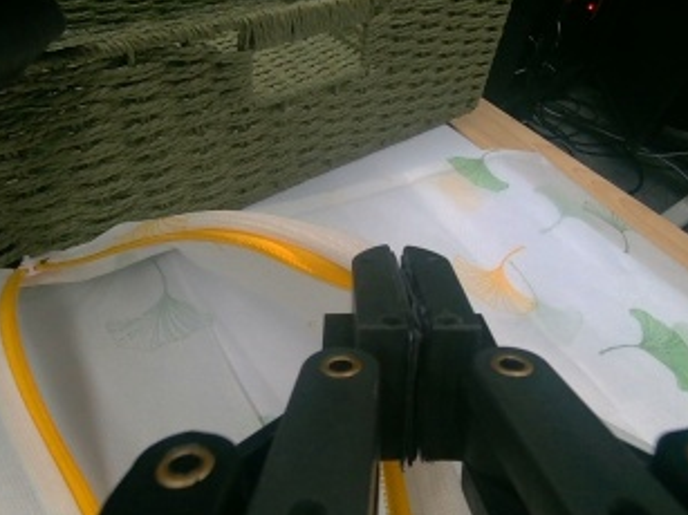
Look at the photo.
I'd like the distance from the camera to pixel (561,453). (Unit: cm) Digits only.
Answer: 5.3
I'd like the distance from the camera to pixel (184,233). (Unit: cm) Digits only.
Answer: 25.1
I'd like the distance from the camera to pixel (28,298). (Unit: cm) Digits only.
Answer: 25.1
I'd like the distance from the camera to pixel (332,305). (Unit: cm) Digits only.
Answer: 27.0
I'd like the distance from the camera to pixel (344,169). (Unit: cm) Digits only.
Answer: 35.2
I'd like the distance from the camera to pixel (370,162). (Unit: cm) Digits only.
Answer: 36.2
